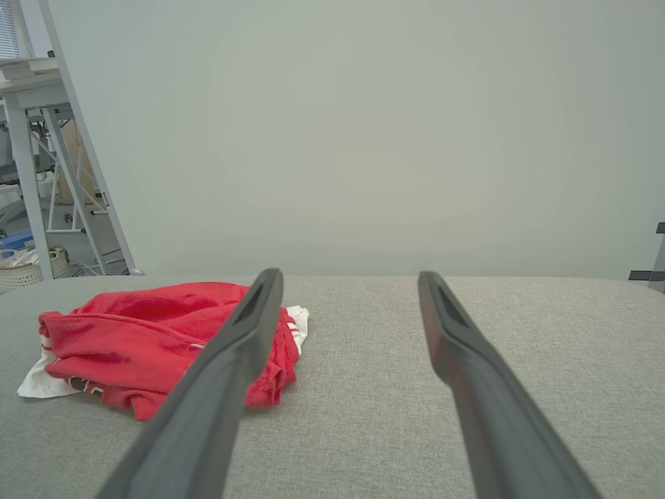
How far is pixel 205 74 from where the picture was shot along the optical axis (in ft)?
2.12

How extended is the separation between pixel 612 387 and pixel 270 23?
2.221 feet

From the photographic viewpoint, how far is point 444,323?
0.277 feet

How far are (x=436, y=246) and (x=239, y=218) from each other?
1.410ft

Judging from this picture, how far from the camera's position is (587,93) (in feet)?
1.62

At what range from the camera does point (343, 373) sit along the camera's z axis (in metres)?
0.32

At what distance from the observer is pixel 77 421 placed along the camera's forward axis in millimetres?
291

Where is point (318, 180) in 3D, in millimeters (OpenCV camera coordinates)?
(-28, -136, 676)

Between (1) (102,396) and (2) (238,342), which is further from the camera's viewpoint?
(1) (102,396)

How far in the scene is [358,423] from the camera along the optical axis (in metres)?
0.27

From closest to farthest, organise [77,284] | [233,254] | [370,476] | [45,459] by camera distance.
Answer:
[370,476] < [45,459] < [77,284] < [233,254]

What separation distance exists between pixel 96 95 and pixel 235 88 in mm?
345

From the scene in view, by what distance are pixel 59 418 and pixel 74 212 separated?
2.54m

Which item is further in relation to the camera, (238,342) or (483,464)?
(238,342)

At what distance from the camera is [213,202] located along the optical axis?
2.507ft

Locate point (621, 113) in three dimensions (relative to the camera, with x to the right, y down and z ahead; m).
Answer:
(0.438, -0.207, 0.492)

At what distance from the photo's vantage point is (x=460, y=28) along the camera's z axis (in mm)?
502

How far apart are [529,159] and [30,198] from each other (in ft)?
4.70

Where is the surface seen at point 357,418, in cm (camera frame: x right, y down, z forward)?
(2.0, 13.6, 27.2)

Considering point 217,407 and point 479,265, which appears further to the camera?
point 479,265

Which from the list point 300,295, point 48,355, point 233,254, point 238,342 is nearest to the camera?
point 238,342

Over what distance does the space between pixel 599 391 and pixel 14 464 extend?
1.577 feet

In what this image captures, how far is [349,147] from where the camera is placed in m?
0.63
